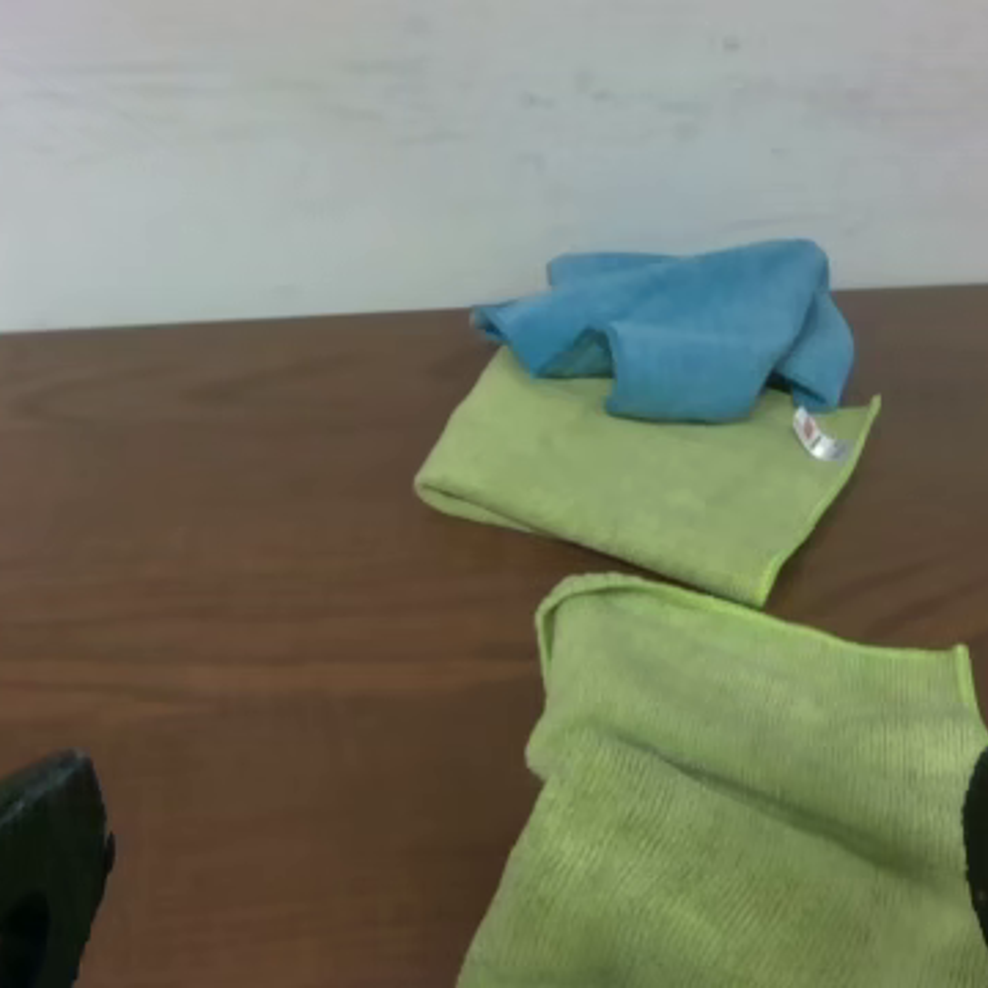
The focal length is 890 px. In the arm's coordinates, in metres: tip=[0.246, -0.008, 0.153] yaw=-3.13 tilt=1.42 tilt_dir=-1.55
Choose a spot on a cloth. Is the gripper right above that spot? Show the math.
Cloth: pixel (750, 797)
Where the gripper would land: below the picture
Error right in the picture ≈ 0.060 m
Error up in the picture ≈ 0.109 m
Picture right, in the arm's axes = (cos(yaw), sin(yaw)) = (cos(-3.13), sin(-3.13)) = (-1.000, -0.012)
Picture up, in the arm's axes = (-sin(yaw), cos(yaw)) = (0.012, -1.000)
Move = error right · picture right + error up · picture up = 0.060 · (-1.000, -0.012) + 0.109 · (0.012, -1.000) = (-0.059, -0.110) m
Target = tip + move = (0.246, -0.008) + (-0.059, -0.110) = (0.187, -0.118) m
Length of the move = √((-0.059)² + (-0.110)²) = 0.125 m
Lined up (within 0.02 m)? 0.125 ≥ 0.02, so no
